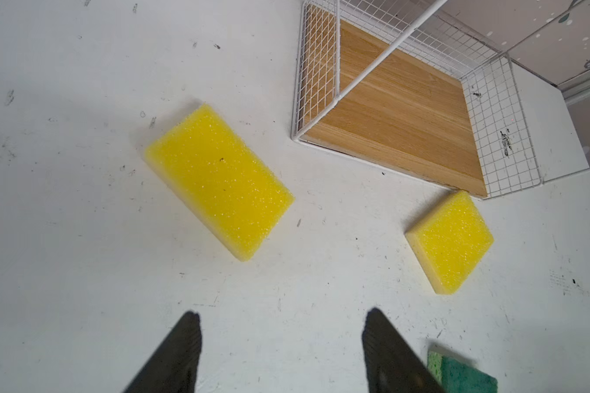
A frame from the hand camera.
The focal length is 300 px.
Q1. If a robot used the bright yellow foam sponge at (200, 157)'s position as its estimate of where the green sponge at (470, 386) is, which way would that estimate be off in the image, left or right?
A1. Left

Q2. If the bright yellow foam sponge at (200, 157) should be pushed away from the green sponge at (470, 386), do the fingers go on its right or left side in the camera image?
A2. Right

